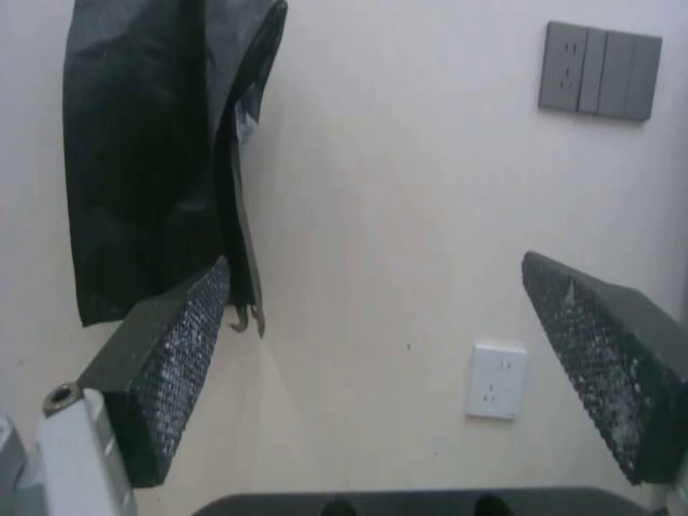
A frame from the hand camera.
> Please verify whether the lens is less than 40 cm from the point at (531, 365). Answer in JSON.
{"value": false}
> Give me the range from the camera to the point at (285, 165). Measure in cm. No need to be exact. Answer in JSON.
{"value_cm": 47}
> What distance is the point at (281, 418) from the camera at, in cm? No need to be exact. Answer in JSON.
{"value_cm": 54}
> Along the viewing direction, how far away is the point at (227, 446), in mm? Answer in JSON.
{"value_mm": 537}
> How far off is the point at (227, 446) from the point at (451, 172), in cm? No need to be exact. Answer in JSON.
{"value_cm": 46}
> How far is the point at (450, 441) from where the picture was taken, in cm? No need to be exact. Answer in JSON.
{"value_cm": 56}
